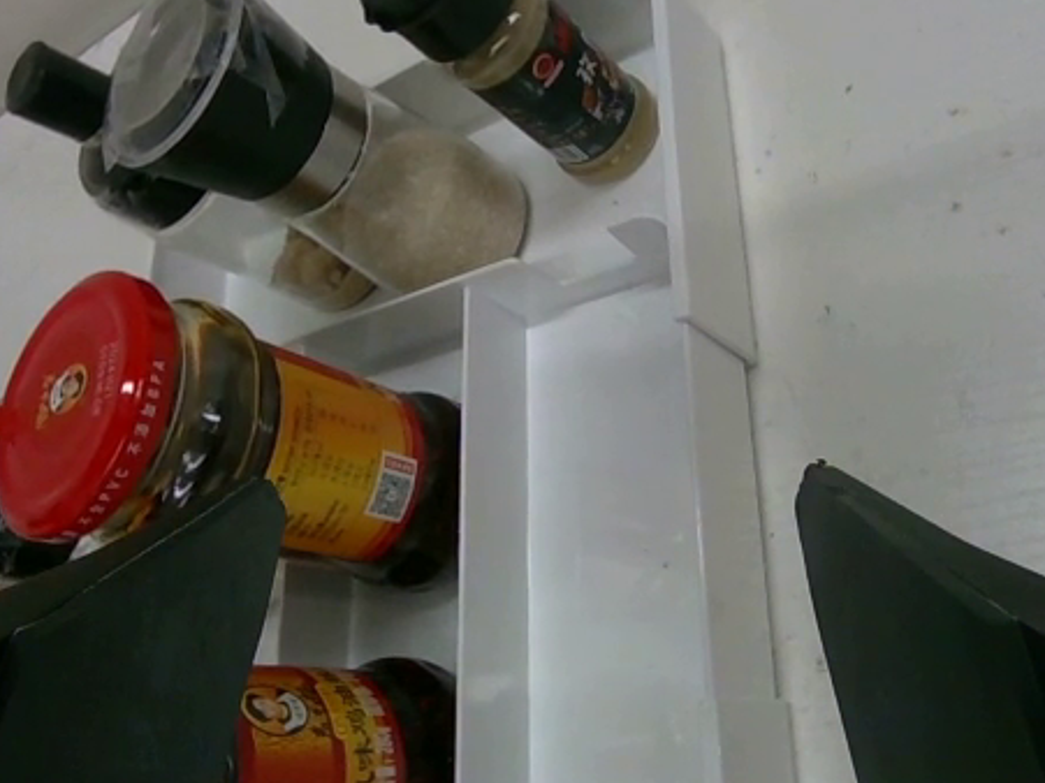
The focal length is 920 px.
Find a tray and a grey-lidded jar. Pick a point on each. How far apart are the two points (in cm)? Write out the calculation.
Tray: pixel (601, 626), depth ≈ 26.9 cm
Grey-lidded jar: pixel (225, 105), depth ≈ 24.5 cm
Gap in the image plane ≈ 17.9 cm
Depth gap = 26.9 - 24.5 = 2.4 cm
Distance = sqrt(gap in the image plane^2 + depth gap^2) = sqrt(17.9^2 + 2.4^2) = 18.1 cm
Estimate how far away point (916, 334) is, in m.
0.244
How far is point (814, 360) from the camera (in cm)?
25.9
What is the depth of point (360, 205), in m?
0.295
